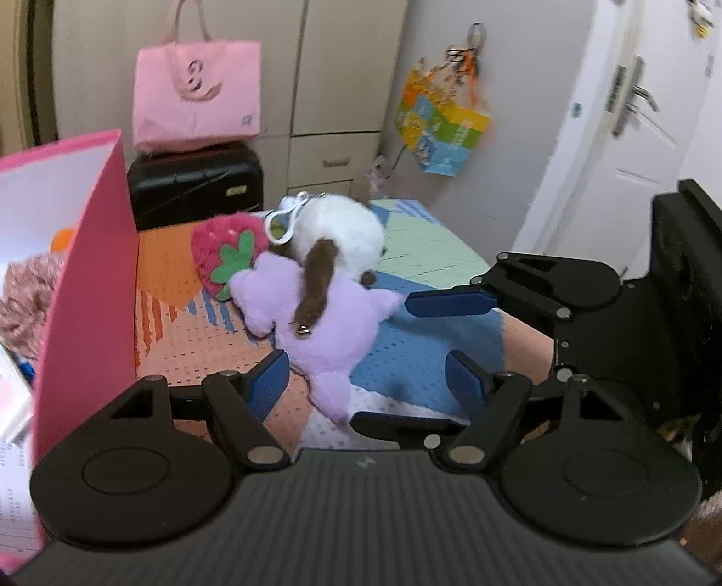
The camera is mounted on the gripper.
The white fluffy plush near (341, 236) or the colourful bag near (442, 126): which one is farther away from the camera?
colourful bag
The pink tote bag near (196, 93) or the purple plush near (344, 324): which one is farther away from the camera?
pink tote bag
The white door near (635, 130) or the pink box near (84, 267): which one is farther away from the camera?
white door
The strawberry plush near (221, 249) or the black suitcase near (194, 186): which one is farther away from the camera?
black suitcase
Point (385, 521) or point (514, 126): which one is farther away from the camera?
point (514, 126)
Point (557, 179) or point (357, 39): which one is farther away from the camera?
point (357, 39)
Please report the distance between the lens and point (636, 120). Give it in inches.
22.9
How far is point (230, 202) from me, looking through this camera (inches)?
30.0
